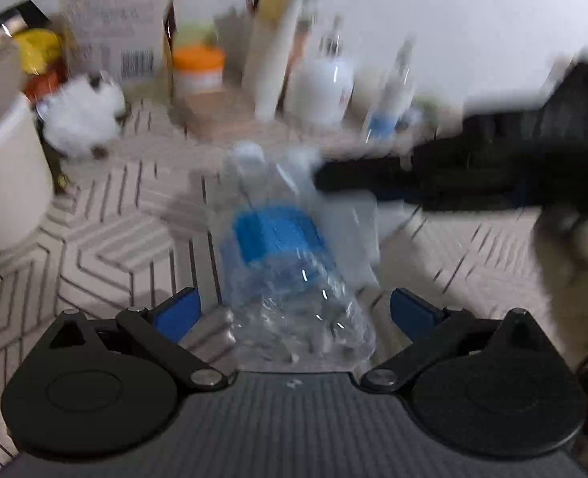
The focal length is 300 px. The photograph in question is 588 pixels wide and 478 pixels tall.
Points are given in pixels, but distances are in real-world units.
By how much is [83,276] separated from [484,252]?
1.018ft

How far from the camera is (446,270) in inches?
7.94

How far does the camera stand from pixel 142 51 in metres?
0.239

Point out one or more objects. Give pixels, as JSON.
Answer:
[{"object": "clear plastic bottle", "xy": [285, 254]}]

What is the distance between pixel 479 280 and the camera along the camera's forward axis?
0.197m

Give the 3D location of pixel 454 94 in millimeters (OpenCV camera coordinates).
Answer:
(326, -287, 489)

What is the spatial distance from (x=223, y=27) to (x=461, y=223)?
0.404m

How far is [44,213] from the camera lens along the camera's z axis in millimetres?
178

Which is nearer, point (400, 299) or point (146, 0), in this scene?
point (400, 299)

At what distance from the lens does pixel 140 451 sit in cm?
3.7

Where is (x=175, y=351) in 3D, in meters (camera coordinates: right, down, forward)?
(-0.032, 0.031, 0.072)

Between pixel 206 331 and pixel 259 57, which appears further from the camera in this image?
pixel 259 57

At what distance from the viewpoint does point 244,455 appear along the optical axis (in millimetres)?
40

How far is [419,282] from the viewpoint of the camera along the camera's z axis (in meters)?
0.194

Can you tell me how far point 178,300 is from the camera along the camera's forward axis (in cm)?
11.8

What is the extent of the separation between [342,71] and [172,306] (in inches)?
10.83

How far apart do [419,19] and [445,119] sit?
7.72 inches

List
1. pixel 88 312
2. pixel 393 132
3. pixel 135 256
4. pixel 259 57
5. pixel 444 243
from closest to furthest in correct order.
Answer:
pixel 88 312, pixel 135 256, pixel 444 243, pixel 259 57, pixel 393 132
